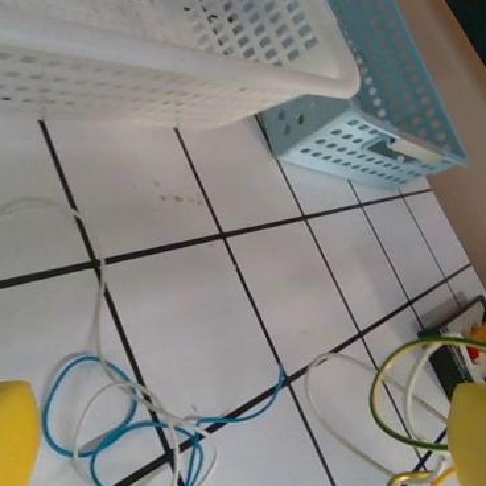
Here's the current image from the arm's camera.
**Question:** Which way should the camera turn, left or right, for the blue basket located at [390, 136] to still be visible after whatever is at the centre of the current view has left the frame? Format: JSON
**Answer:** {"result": "right"}

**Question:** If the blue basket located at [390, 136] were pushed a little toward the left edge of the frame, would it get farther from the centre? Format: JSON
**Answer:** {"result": "no"}

